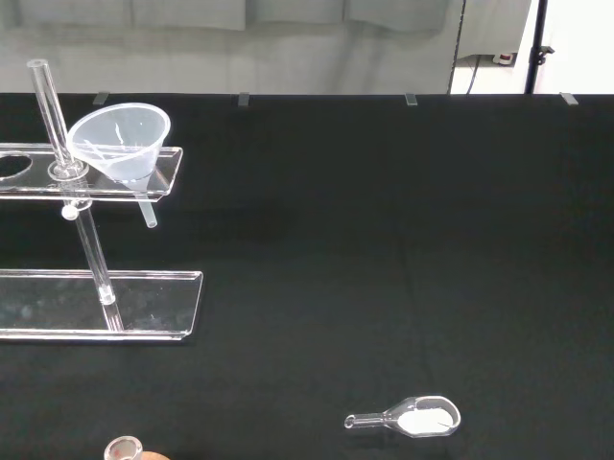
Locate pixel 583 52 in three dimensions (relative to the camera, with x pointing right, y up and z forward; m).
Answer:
(0.878, 0.575, 1.895)

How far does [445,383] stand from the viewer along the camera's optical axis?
593 mm

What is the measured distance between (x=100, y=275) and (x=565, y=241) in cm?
57.6

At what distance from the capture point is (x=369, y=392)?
583 mm

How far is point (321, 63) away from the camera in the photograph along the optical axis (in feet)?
4.801

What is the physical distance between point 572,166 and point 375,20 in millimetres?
646

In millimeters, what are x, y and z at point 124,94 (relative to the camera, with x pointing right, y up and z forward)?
(-331, 245, 1054)

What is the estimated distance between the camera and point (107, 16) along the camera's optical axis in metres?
1.286

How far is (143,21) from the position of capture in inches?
51.29

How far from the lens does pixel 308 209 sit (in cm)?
81.0

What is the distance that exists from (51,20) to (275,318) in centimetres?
99.3

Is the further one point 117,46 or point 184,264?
point 117,46

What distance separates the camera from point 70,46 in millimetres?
1360

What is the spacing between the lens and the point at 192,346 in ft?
2.039

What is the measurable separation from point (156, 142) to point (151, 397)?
250 millimetres

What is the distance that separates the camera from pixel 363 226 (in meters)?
0.784

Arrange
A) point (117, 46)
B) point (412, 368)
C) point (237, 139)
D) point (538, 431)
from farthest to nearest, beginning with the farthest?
point (117, 46) → point (237, 139) → point (412, 368) → point (538, 431)

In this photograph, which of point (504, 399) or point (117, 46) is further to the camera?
point (117, 46)

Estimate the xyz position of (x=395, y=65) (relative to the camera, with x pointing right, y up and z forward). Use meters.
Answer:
(0.218, 0.419, 1.483)

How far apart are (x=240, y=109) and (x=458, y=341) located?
0.584 meters

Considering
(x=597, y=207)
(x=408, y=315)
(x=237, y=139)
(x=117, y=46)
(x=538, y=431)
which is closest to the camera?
(x=538, y=431)

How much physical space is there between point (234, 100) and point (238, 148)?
6.37 inches

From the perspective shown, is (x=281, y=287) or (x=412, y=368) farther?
(x=281, y=287)
